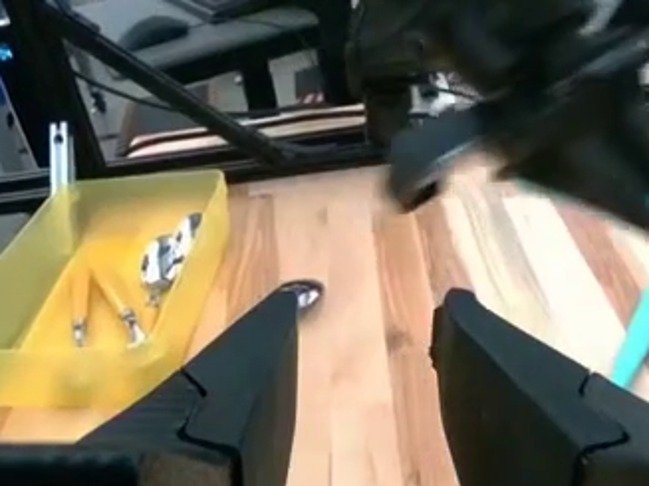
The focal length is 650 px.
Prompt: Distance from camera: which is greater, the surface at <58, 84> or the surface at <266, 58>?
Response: The surface at <266, 58>

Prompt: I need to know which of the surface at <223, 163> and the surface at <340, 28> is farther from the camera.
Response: The surface at <340, 28>

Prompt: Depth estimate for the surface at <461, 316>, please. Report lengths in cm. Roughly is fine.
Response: 10 cm

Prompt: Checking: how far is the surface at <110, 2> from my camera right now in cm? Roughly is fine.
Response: 137 cm

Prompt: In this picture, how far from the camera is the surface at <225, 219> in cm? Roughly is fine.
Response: 65 cm

